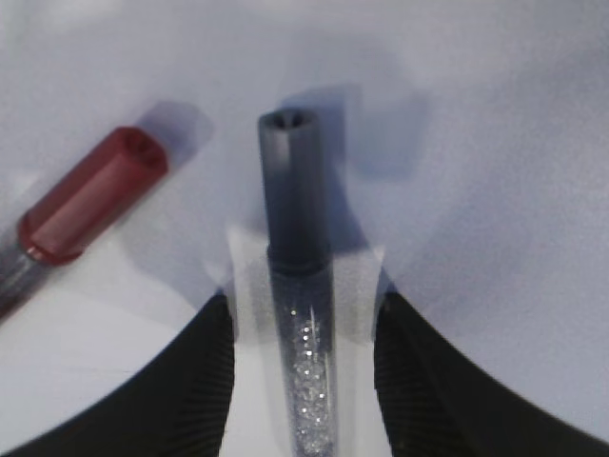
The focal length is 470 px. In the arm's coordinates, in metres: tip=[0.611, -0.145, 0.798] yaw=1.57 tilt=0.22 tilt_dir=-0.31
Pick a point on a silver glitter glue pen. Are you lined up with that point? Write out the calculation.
Silver glitter glue pen: at (300, 287)
Going straight down, the gripper lands at: (301, 308)
Gap right in the picture ≈ 0.000 m
Gap up in the picture ≈ 0.021 m
Picture right, in the arm's axes = (cos(yaw), sin(yaw)) = (cos(1.57), sin(1.57)) = (0.001, 1.000)
Picture up, in the arm's axes = (-sin(yaw), cos(yaw)) = (-1.000, 0.001)
Move = gap right × picture right + gap up × picture up = 0.000 × (0.001, 1.000) + 0.021 × (-1.000, 0.001) = (-0.021, 0.000) m
New position = tip + move = (0.611, -0.145) + (-0.021, 0.000) = (0.590, -0.145) m
Length of the move = √((-0.021)² + 0.000²) = 0.021 m
Lined up (within 0.02 m)? 0.021 ≥ 0.02, so no
